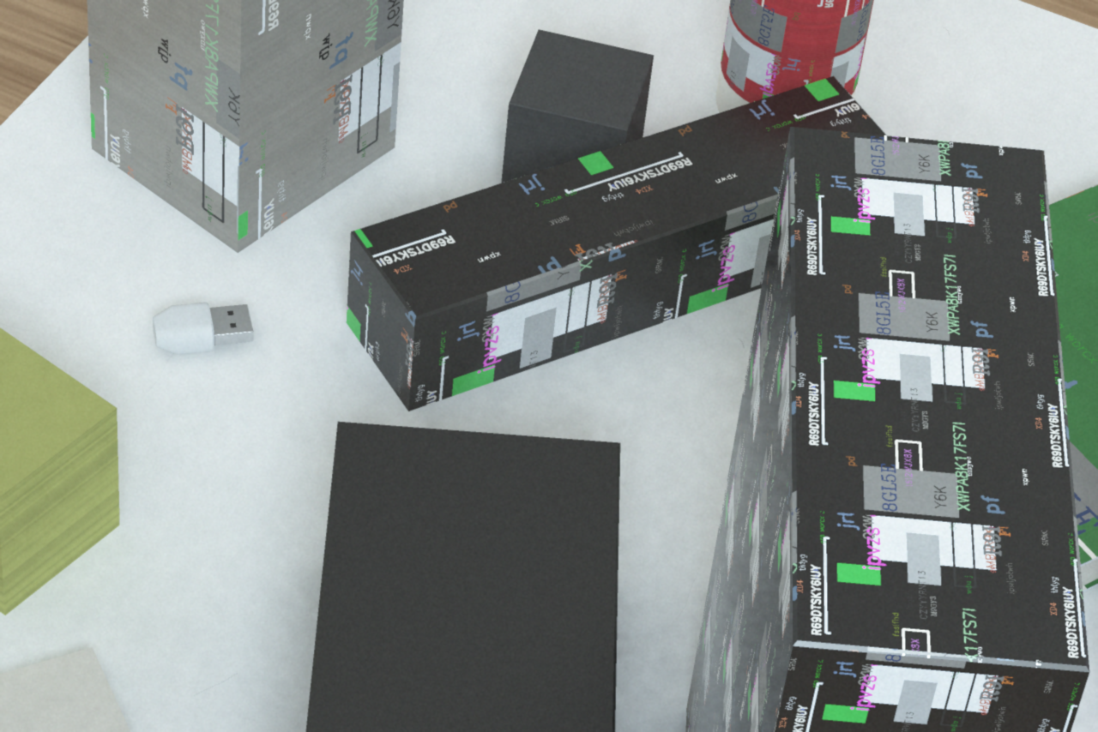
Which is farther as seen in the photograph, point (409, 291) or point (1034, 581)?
point (409, 291)

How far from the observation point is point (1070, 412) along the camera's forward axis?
961 mm

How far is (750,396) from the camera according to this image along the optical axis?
77.6cm

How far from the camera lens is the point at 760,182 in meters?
0.983

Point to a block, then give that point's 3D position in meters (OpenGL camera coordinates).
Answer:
(574, 102), at (0.008, 0.082, -1.005)

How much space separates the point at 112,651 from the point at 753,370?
0.719 ft

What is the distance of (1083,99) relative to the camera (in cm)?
108.5

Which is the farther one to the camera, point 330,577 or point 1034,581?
point 330,577

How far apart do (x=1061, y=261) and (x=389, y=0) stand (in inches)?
8.84

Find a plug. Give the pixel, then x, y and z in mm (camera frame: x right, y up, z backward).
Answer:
(201,327), at (-104, 11, -963)

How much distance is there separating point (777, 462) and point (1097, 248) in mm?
347

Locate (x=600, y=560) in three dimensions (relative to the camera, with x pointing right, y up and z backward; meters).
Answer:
(0.013, -0.051, -0.848)

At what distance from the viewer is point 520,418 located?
0.962 metres

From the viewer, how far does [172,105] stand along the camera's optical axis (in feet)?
3.220

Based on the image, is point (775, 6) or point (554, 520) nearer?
point (554, 520)

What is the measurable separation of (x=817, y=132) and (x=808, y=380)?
0.079m

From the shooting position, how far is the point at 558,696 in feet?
2.673

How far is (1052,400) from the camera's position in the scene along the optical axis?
680 millimetres

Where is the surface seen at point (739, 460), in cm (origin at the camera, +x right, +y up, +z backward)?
(4.7, -2.3, -79.1)
